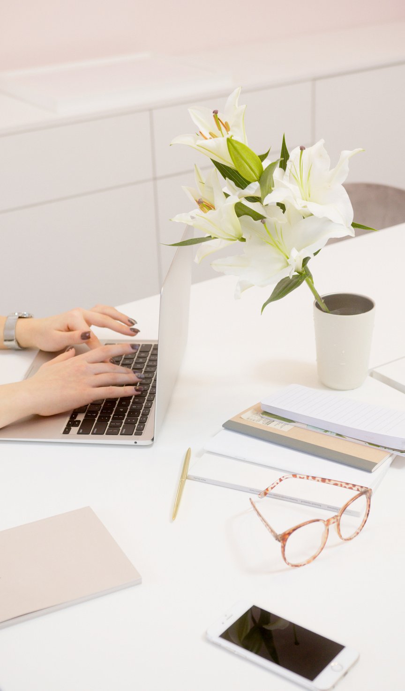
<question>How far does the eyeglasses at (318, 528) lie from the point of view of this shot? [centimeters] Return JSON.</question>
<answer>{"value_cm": 126}</answer>
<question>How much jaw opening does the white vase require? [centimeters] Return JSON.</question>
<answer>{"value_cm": 7}</answer>
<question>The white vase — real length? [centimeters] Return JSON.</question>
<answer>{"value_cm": 12}</answer>
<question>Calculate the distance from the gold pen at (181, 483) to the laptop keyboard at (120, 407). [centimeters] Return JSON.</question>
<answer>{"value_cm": 20}</answer>
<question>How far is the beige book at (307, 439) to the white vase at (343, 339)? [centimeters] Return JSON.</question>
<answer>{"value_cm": 16}</answer>
